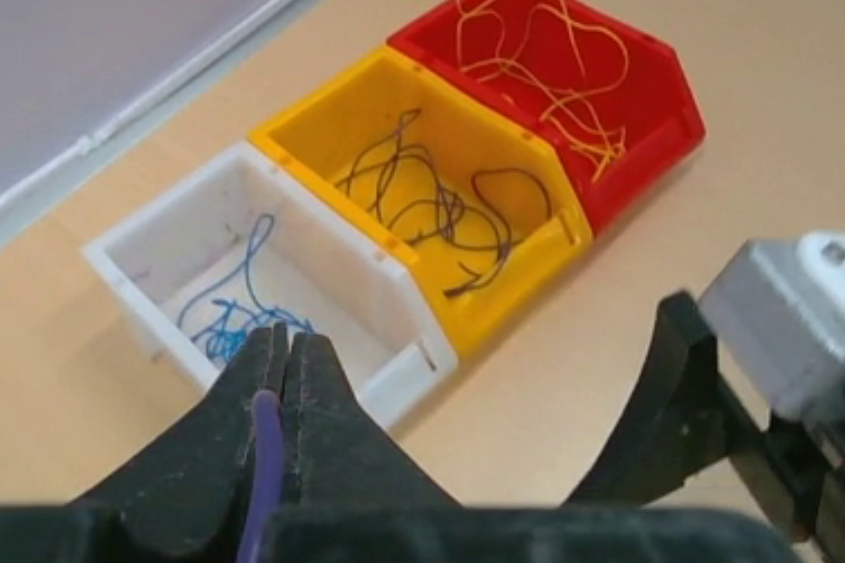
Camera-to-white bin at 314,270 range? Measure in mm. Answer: I'd estimate 539 millimeters.
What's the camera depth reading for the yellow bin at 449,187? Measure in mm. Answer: 588 millimeters.
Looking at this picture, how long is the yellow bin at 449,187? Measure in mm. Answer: About 182 millimeters.
